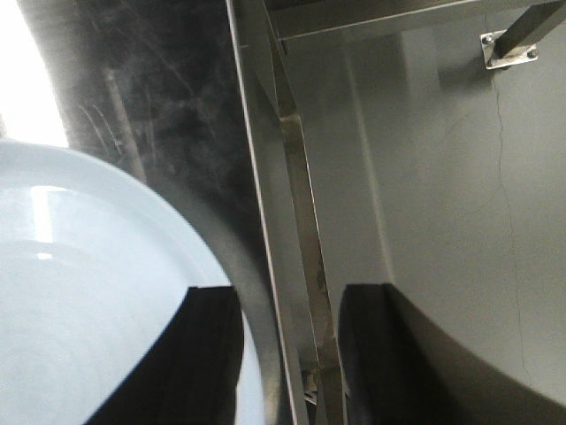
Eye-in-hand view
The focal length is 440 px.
<question>Which object lies further away from the lens, pixel 371,309 or the floor @ 460,177?
1. the floor @ 460,177 2. pixel 371,309</question>
<answer>1. the floor @ 460,177</answer>
<question>Determine the distance from the floor @ 460,177 to pixel 353,352.
1. 154.1 centimetres 2. 90.5 centimetres 3. 53.2 centimetres</question>
<answer>2. 90.5 centimetres</answer>
<question>Estimate how far from the lens pixel 17,106 is.
1. 8.2 centimetres 2. 17.0 centimetres</question>
<answer>2. 17.0 centimetres</answer>
<question>Which of pixel 140,251 and pixel 467,311 is the camera farther from?
1. pixel 140,251 2. pixel 467,311</question>
<answer>2. pixel 467,311</answer>
<question>Tell me: pixel 353,352 or pixel 15,162, which is nearer the camera?
1. pixel 15,162 2. pixel 353,352</question>
<answer>2. pixel 353,352</answer>
<question>Say whether pixel 138,75 is located less than 20 centimetres from the camera that shot this.
1. No 2. Yes</question>
<answer>2. Yes</answer>
